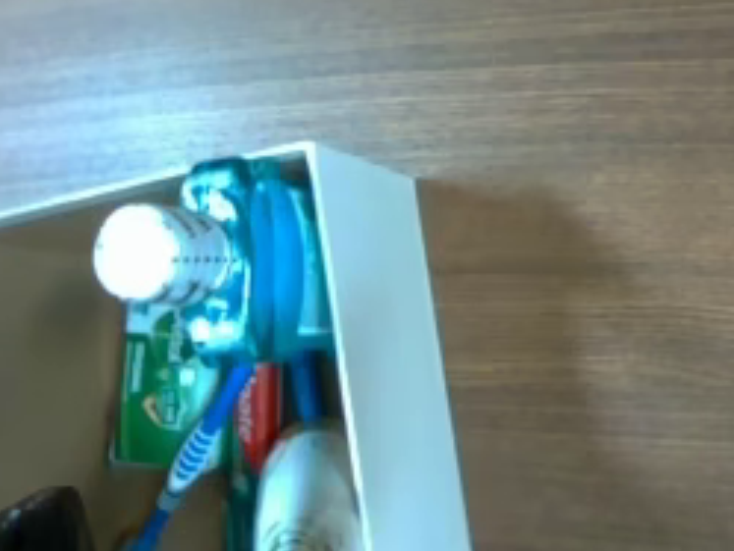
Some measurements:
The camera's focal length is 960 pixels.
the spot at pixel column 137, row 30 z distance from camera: 54.5 cm
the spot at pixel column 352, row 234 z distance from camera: 39.2 cm
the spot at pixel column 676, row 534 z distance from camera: 41.0 cm
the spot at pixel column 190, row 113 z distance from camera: 52.8 cm
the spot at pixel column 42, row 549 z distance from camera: 9.5 cm
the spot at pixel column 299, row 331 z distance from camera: 37.1 cm
